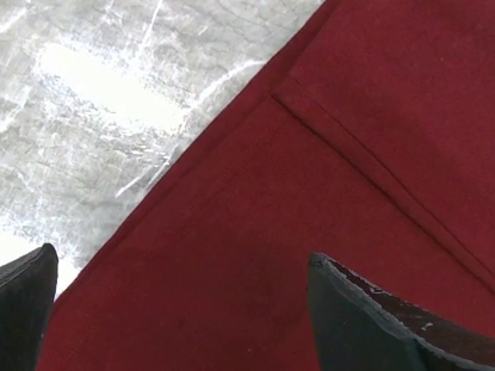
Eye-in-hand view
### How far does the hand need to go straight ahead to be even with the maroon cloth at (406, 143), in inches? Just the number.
4.3

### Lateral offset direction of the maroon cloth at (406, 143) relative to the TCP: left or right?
right

